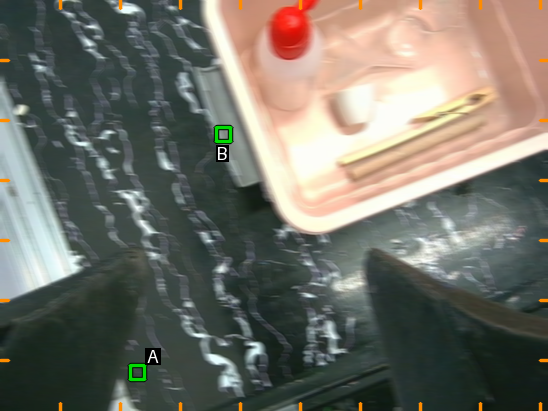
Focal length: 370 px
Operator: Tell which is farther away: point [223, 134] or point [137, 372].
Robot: Point [137, 372].
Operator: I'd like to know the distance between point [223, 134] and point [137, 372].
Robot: 30.3 cm.
